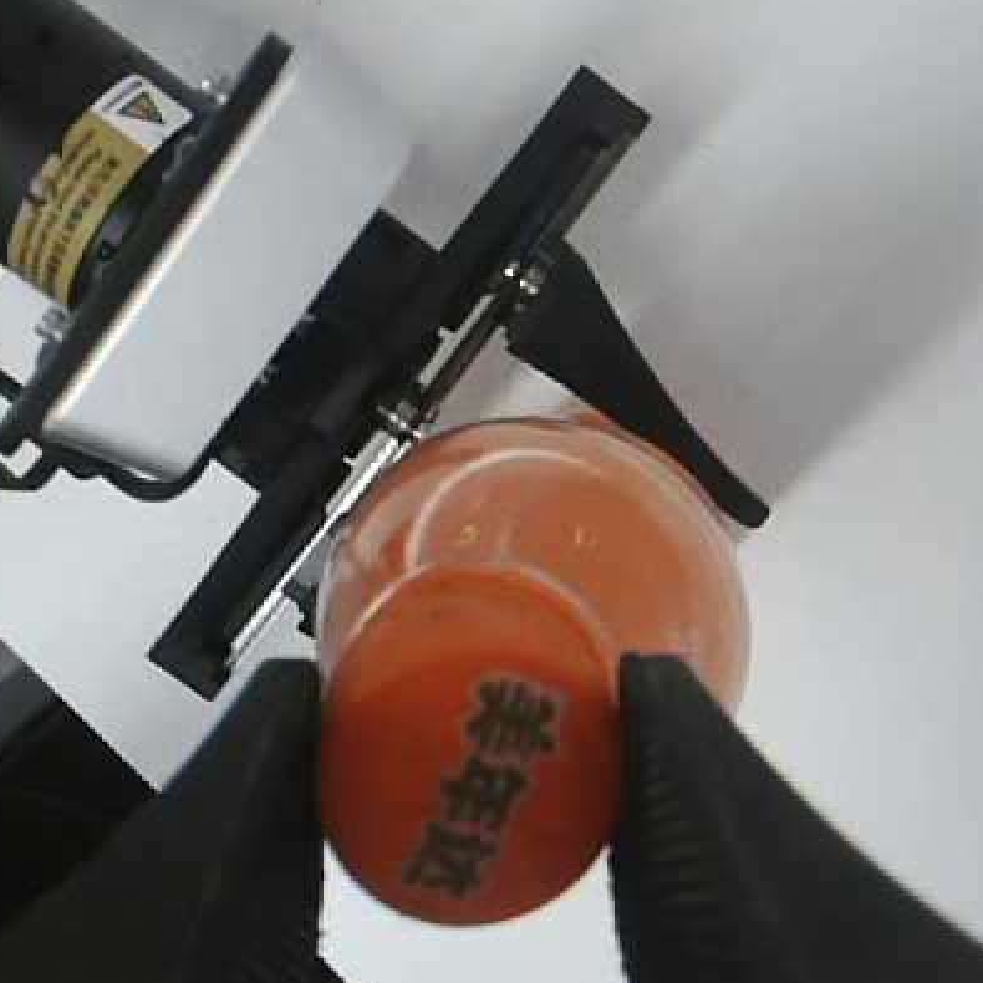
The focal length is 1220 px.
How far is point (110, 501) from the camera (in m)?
0.37
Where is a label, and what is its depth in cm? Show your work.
Position in the image: (135, 118)
Edges: (27, 278), (154, 84)
Size in pixels = √((154 - 27)² + (278 - 84)²) = 232 px
Real size ≈ 4.7 cm
Distance from the camera = focal length × real size / size in pixels = 1220 × 4.7 / 232 = 24.7 cm
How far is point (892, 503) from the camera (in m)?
0.33
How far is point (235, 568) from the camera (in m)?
0.27
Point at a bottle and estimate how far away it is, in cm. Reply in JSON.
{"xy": [439, 591], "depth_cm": 11.3}
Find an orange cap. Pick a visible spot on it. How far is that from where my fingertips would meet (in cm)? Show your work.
Where the fingertips would meet: at (474, 752), depth ≈ 12.1 cm
Orange cap: at (471, 747), depth ≈ 10.6 cm
Forward = object depth - fingertip depth = 10.6 - 12.1 = -1.5 cm
Right of the fingertips ≈ 0.0 cm
Down from the fingertips ≈ -0.4 cm
Straight-line distance = √(forward² + right² + down²) = √((-1.5)² + 0.0² + (-0.4)²) = 1.6 cm
